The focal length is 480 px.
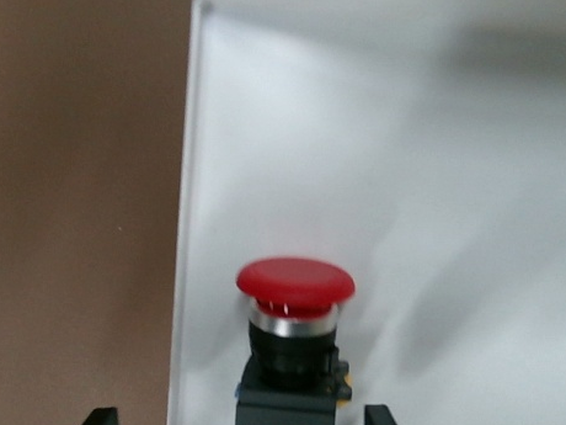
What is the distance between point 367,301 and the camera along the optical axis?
0.841 ft

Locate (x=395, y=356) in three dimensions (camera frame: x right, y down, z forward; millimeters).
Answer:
(62, 79, 259)

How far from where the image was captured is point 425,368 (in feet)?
0.846

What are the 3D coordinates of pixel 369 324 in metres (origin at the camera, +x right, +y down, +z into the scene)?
(0.047, 0.061, 0.258)

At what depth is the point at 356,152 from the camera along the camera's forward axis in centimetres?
25.1

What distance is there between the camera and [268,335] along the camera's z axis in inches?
8.58

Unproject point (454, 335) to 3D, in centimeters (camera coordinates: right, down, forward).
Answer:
(9.3, 6.7, 25.6)

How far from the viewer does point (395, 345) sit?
0.258 meters

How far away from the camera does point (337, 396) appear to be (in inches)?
8.36

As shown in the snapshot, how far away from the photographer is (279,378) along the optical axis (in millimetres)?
219

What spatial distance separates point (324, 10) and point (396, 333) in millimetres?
174

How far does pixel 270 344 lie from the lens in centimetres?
21.8

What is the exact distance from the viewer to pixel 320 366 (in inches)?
8.67

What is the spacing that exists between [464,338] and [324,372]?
8.6 cm
